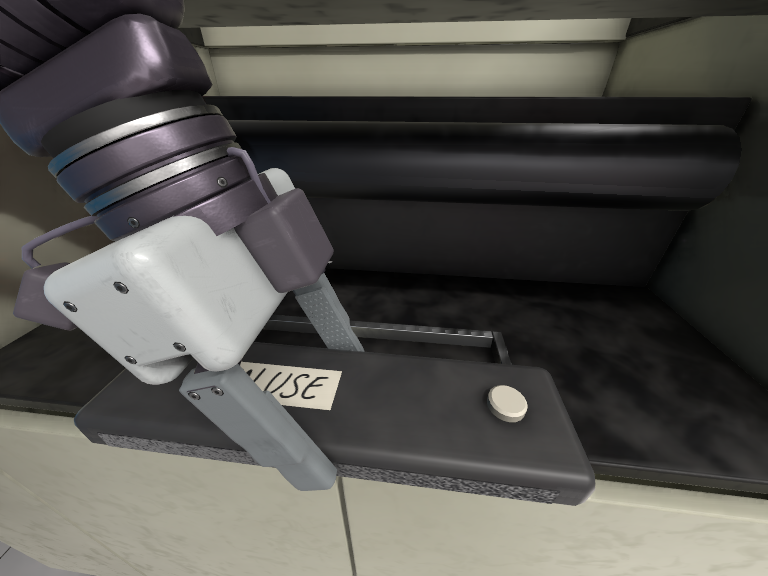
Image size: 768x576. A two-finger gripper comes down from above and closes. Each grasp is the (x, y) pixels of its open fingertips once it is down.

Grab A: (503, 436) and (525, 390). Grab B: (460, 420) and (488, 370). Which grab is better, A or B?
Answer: A

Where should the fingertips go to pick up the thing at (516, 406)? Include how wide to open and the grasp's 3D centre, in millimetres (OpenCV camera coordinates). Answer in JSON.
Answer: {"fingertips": [[470, 389], [544, 425]], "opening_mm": 44, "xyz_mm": [73, 71, 178]}

